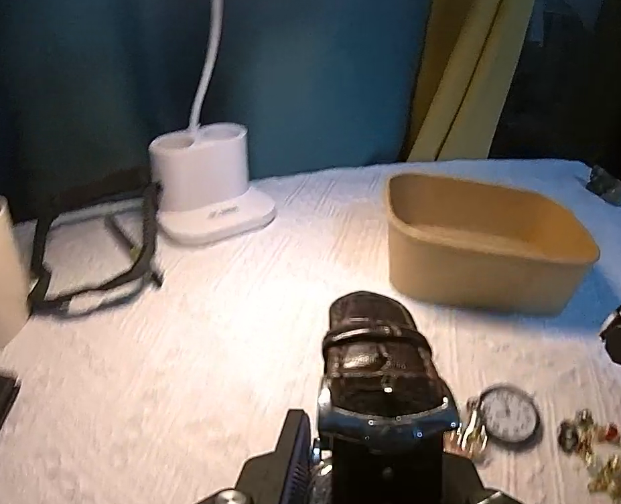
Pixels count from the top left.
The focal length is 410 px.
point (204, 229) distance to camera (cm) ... 34.1
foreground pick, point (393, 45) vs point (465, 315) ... point (465, 315)
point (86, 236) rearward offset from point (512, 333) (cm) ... 9.0
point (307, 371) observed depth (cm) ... 23.0
